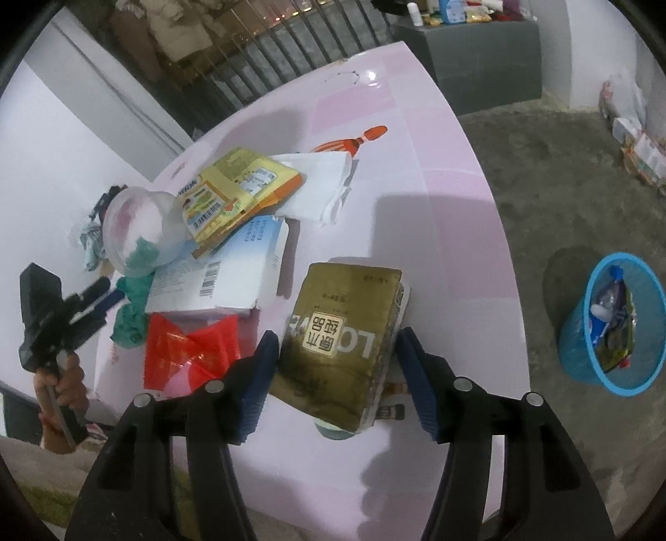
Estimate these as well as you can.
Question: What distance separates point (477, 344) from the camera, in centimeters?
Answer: ~11.1 cm

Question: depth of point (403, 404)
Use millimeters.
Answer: ~113 mm

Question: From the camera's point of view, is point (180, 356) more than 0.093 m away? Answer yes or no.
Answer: yes

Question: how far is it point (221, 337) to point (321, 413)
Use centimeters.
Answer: ~9.8 cm

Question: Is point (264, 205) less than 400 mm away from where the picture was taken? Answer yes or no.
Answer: yes

